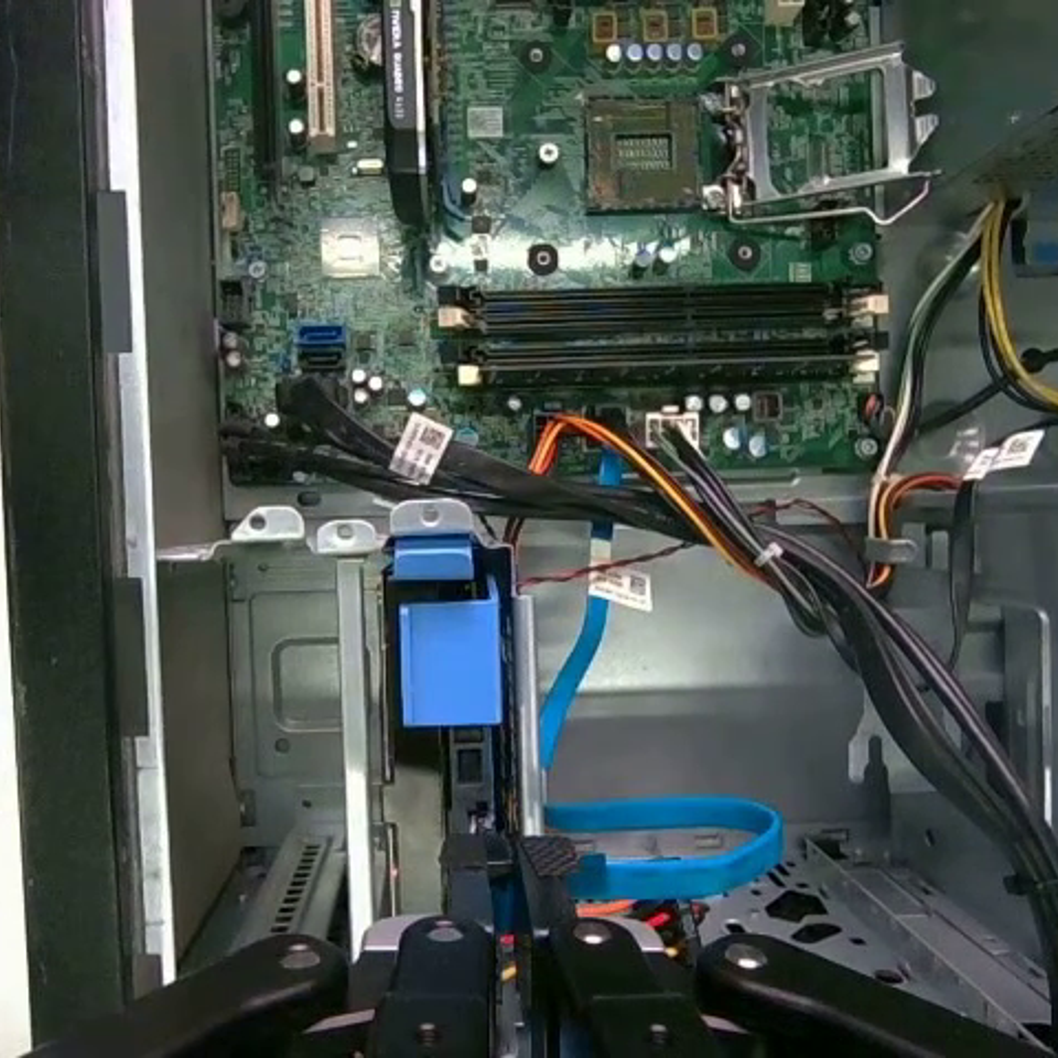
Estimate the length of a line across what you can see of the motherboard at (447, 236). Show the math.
Actual span: about 24.6 cm
Edge pixels: (217, 236), (876, 236)
Span in the image = 876 - 217 = 659 px
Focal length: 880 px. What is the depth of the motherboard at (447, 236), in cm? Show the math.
Distance from the camera = focal length * actual span / span in the image = 880 * 24.6 / 659 = 32.8 cm
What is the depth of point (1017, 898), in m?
0.257
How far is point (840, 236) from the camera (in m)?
0.325
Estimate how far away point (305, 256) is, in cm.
32.3
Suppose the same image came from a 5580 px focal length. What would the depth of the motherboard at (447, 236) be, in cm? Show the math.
Distance from the camera = focal length * actual span / span in the image = 5580 * 24.6 / 659 = 208.3 cm
